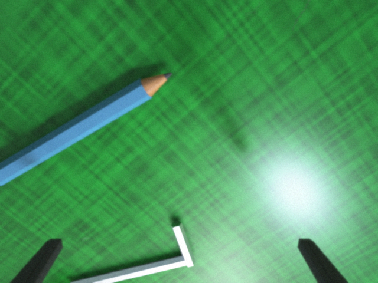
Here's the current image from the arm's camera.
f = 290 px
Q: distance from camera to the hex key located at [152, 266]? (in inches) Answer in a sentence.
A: The range from the camera to the hex key located at [152, 266] is 5.7 in.
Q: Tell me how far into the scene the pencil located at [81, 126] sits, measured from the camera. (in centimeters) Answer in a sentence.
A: The z-distance from the camera to the pencil located at [81, 126] is 11.2 cm.
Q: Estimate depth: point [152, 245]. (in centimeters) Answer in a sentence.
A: From the viewpoint of this photo, point [152, 245] is 14.4 cm away.
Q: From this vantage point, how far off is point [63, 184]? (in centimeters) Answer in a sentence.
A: Point [63, 184] appears at a camera distance of 13.0 cm.
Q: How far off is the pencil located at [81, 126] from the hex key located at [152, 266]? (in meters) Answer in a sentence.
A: From the hex key located at [152, 266] to the pencil located at [81, 126] it is 0.080 m.
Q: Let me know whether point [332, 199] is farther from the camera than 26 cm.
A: no
